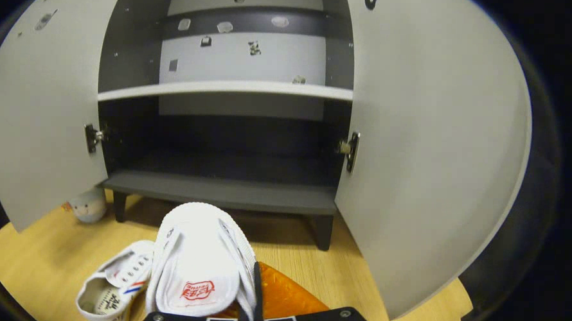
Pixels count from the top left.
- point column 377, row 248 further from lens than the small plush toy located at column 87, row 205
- No
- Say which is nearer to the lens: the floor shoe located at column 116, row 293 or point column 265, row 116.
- The floor shoe located at column 116, row 293
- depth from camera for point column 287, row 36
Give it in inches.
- 19.2 inches
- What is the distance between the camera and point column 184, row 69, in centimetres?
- 49.3 centimetres
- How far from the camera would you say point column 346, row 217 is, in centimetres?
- 29.1 centimetres
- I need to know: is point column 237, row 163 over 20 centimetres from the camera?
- Yes
